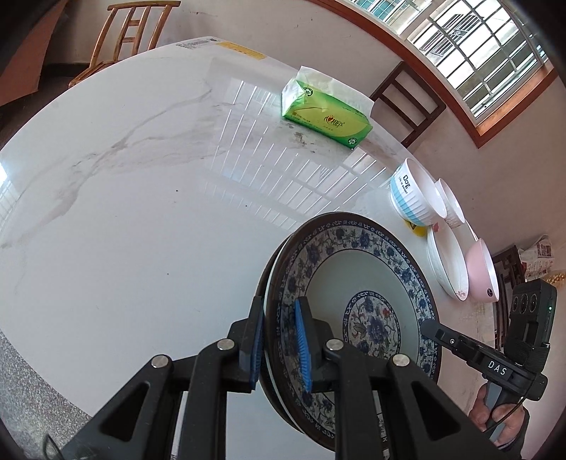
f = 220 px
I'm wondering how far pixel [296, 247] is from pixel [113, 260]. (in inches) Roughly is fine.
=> 5 in.
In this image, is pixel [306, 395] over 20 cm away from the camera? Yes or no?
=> No.
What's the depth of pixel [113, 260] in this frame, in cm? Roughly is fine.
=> 12 cm.
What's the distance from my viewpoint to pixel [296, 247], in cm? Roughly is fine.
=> 14 cm.
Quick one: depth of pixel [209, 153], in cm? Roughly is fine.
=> 19 cm.
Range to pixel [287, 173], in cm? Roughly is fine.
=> 23 cm.
